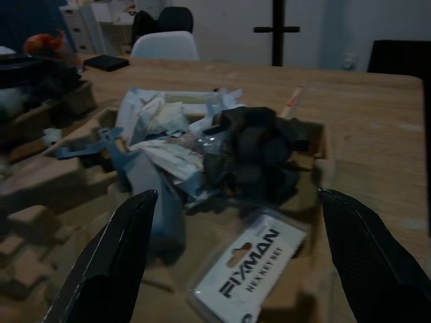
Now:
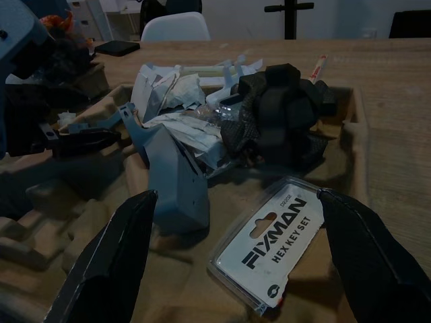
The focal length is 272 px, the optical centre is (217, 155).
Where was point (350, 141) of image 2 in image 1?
[319, 177]
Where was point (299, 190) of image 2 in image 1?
[273, 221]
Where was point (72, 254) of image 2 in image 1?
[56, 284]
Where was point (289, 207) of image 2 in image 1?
[264, 237]
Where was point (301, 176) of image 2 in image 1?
[275, 207]
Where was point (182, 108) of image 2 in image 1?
[166, 134]
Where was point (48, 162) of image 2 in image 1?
[32, 187]
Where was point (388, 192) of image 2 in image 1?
hidden
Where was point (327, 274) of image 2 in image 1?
[295, 304]
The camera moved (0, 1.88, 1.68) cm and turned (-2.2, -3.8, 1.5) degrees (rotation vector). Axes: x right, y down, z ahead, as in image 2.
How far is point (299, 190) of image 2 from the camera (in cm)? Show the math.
In image 1: (273, 221)
Lens distortion: small
Without the rotation = (273, 221) rotated by (2.2, 3.8, -1.5) degrees = (293, 209)
Parallax in y = 209 − 190 = 19 px
Pixels from centre = 209 − 155 = 54 px
Depth = (focal length × move down − pixels from centre × move ahead) / parallax = (272 × 1.88 − 54 × 1.68) / 19 = (511.36 − 90.72) / 19 = 420.64 / 19 = 22.1 cm
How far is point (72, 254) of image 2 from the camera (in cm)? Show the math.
In image 1: (56, 284)
Lens distortion: small
Without the rotation = (56, 284) rotated by (2.2, 3.8, -1.5) degrees = (85, 271)
Parallax in y = 271 − 254 = 17 px
Pixels from centre = 271 − 155 = 116 px
Depth = (focal length × move down − pixels from centre × move ahead) / parallax = (272 × 1.88 − 116 × 1.68) / 17 = (511.36 − 194.88) / 17 = 316.48 / 17 = 18.6 cm
